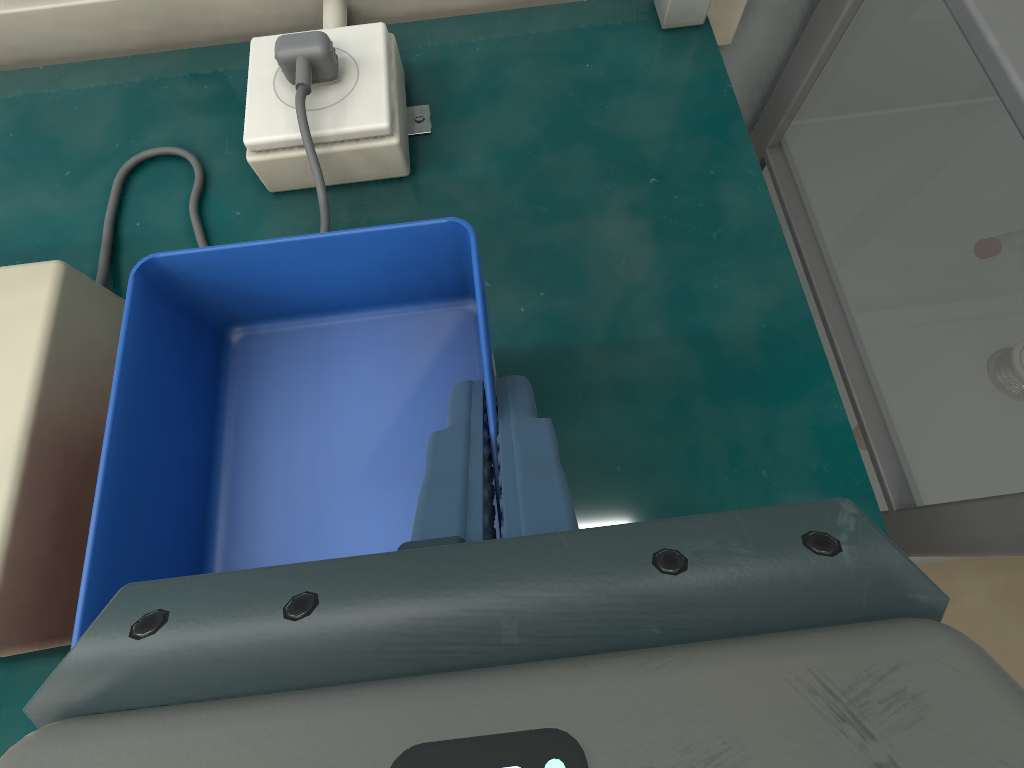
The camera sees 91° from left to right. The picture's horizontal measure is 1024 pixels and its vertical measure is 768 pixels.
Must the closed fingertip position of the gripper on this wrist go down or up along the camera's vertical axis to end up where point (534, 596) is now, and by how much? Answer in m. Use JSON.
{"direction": "down", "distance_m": 0.021}

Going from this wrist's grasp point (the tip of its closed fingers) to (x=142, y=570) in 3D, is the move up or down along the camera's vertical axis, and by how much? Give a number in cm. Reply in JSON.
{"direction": "down", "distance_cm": 4.5}

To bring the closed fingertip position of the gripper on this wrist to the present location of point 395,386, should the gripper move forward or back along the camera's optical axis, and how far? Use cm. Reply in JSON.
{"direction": "forward", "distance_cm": 2.4}

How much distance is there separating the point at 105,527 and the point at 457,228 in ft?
0.41

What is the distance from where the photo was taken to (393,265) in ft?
0.56

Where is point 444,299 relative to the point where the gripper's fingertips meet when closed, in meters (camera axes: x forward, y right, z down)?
(0.032, -0.020, -0.040)

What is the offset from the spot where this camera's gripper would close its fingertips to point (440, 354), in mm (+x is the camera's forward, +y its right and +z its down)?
(27, -21, -18)

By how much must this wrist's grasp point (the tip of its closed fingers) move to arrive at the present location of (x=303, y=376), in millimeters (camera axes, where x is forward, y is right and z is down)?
(26, -73, -10)

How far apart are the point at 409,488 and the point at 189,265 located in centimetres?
10.0

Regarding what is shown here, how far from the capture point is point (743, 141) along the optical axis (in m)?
0.32

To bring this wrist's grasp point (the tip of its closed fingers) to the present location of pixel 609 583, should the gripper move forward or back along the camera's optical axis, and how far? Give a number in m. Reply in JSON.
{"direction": "back", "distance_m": 0.097}

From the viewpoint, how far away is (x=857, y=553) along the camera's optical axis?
66 mm

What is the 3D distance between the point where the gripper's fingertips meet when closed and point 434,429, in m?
0.03

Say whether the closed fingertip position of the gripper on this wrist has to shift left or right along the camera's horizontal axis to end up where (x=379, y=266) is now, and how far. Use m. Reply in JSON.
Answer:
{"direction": "left", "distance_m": 0.039}

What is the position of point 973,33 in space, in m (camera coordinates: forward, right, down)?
(0.280, 0.256, -0.195)

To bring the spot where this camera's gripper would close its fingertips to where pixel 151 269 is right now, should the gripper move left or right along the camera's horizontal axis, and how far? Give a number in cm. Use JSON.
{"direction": "left", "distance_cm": 10.5}

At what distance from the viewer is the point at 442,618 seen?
0.06m

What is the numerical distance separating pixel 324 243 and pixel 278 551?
10.3 centimetres

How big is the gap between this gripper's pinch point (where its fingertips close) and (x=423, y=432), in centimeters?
3.3

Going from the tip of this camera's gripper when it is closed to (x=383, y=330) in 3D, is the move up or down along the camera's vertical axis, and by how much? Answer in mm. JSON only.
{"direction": "up", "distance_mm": 28}
